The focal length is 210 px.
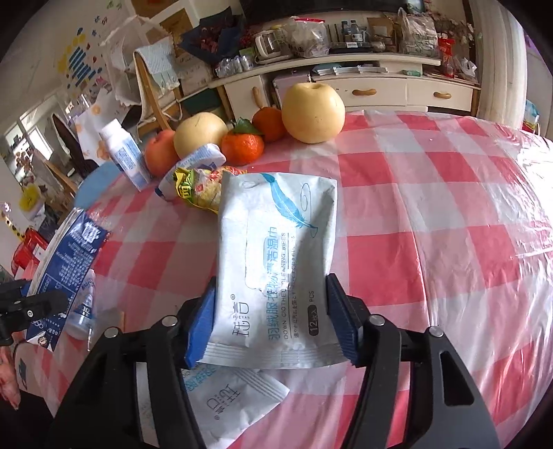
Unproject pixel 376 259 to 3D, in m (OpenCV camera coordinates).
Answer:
(0.074, 0.024, 0.137)

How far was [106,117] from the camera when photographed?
2.982ft

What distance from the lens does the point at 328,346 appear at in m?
0.098

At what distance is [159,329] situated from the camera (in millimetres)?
66

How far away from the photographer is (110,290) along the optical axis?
187mm

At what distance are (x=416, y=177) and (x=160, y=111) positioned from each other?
1399 mm

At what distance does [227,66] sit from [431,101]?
4.139 feet

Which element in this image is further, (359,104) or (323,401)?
(359,104)

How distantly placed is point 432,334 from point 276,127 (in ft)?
0.890

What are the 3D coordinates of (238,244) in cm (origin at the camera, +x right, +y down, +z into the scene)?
(-1.9, 1.0, 11.5)

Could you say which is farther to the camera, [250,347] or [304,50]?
[304,50]

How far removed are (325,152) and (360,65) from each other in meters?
1.194

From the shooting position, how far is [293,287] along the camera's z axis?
113 millimetres

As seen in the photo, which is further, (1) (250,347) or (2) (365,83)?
(2) (365,83)

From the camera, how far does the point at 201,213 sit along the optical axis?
22.4 centimetres

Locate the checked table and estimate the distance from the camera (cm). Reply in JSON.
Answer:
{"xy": [432, 214], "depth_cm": 14.2}

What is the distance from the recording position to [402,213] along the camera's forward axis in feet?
0.501

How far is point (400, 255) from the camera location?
0.432 ft
